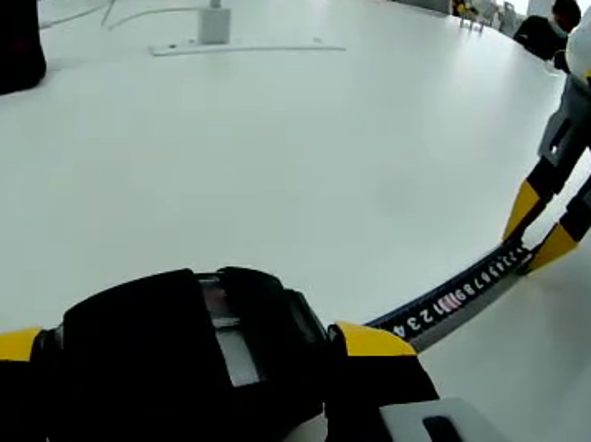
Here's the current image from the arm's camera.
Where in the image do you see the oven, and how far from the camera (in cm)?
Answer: I can't answer that: there isn't an oven in the photo.
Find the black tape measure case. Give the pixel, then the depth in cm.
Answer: column 182, row 369, 6.8 centimetres
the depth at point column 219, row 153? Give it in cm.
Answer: Roughly 26.2 centimetres.
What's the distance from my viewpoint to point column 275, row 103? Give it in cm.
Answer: 33.9 centimetres from the camera.
